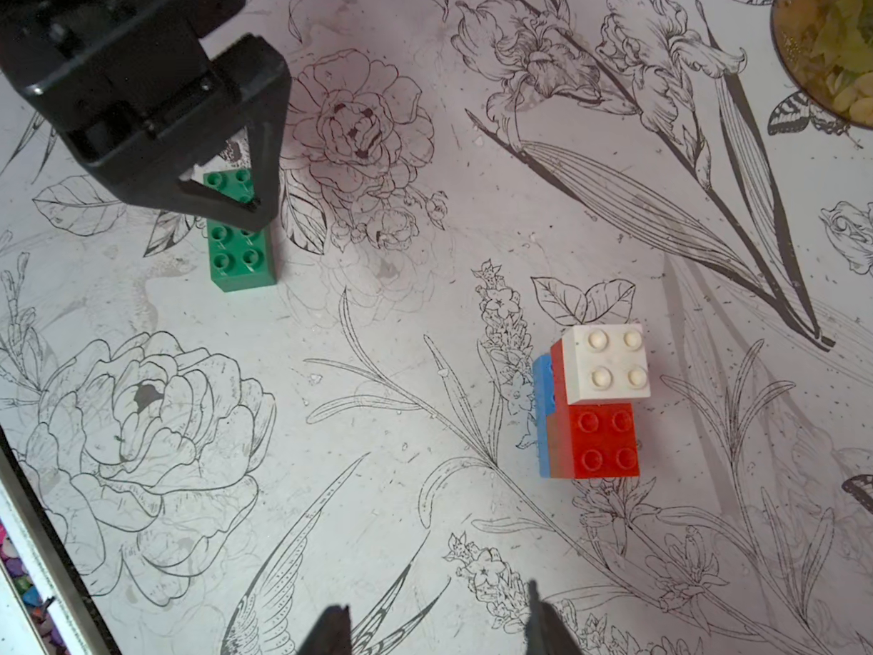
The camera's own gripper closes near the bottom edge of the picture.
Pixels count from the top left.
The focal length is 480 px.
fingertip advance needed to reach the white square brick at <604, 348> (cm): 13.2
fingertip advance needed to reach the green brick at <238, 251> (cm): 20.9
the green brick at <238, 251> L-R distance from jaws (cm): left: 11.7
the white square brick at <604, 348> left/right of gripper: right
